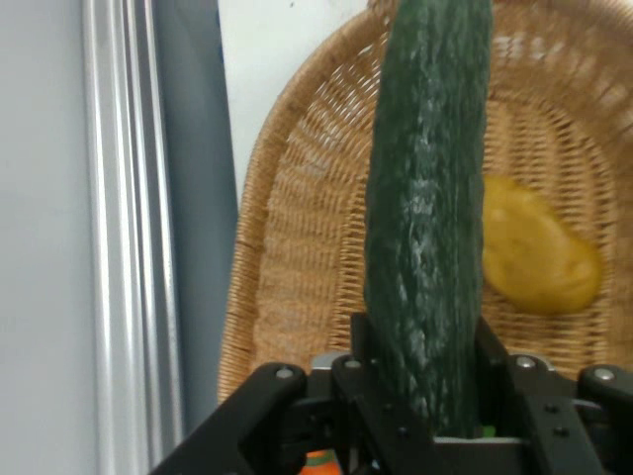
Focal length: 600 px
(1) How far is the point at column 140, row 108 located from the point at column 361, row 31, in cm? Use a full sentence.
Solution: The real-world distance between the point at column 140, row 108 and the point at column 361, row 31 is approximately 38.4 centimetres.
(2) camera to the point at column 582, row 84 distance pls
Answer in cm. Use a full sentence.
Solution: Measured from the camera, the point at column 582, row 84 is 34.9 centimetres away.
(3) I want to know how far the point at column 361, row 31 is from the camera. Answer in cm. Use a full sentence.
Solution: Along the camera's viewing axis, the point at column 361, row 31 is 37.7 centimetres out.
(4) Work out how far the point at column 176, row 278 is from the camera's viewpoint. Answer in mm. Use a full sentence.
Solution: The point at column 176, row 278 has a depth from the camera of 668 millimetres.
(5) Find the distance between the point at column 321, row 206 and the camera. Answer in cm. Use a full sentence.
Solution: Relative to the camera, the point at column 321, row 206 sits at a depth of 42.3 centimetres.
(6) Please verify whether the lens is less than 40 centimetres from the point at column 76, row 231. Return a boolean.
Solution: false
